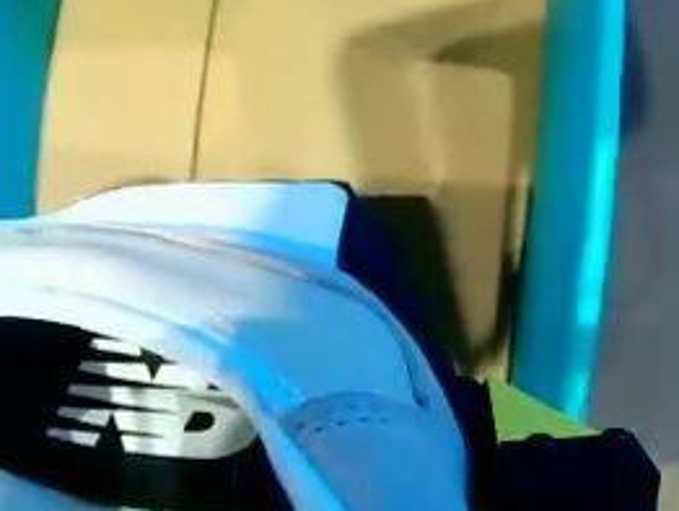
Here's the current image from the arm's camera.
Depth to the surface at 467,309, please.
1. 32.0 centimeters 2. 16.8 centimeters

1

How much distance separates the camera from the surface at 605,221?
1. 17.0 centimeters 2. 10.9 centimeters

1

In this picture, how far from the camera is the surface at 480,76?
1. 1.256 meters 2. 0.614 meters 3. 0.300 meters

3

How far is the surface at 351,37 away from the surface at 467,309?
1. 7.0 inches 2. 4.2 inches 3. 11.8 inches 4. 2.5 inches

1

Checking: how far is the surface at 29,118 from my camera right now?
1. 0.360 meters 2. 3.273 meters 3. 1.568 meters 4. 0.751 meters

1

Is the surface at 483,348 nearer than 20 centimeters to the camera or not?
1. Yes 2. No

2

